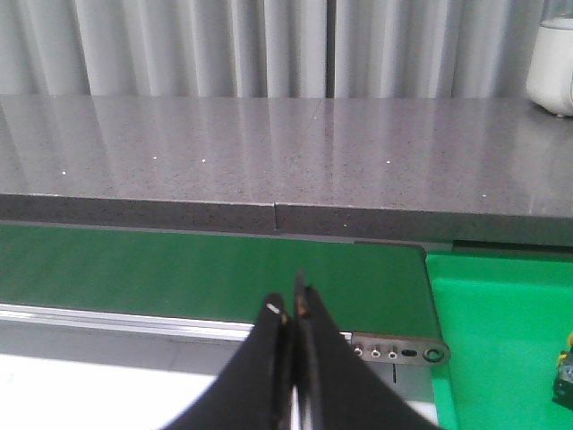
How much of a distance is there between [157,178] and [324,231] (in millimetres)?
271

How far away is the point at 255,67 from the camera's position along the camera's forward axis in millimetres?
1185

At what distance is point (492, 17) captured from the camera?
1057 millimetres

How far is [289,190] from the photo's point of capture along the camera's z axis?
1.991 ft

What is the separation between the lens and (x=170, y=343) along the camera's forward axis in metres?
0.478

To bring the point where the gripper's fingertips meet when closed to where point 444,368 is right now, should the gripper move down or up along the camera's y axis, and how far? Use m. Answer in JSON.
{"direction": "down", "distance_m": 0.113}

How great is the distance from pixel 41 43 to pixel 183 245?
0.975 metres

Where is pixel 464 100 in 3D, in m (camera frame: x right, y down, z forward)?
(0.435, -0.250, 1.070)

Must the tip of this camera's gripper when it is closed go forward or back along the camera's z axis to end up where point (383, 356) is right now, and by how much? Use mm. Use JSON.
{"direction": "forward", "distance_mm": 265}

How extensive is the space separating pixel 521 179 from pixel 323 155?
0.294 m

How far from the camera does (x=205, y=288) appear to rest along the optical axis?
0.447 metres

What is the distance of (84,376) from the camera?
0.443 m

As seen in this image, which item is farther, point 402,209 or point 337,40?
point 337,40

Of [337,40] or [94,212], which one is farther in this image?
[337,40]

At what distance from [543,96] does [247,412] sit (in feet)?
3.386

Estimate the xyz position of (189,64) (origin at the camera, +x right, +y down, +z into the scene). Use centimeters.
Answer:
(-25.5, -37.7, 119.7)

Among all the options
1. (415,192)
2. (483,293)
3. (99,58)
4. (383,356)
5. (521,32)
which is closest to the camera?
(383,356)

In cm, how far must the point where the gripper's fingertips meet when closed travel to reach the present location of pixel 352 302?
31.8

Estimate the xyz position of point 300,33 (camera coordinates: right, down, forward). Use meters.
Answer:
(0.043, -0.434, 1.125)

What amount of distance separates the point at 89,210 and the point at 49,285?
0.558ft

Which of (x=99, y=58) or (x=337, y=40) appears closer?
(x=337, y=40)

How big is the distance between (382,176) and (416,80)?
0.601 meters

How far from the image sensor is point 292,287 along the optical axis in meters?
0.445

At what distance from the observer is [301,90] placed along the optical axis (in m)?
1.180

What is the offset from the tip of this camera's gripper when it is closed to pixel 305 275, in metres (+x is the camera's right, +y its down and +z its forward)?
(0.020, 0.041, 0.338)

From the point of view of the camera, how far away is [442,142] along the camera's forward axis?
0.781 meters

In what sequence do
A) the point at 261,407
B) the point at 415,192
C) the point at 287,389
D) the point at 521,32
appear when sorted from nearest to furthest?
the point at 261,407 → the point at 287,389 → the point at 415,192 → the point at 521,32
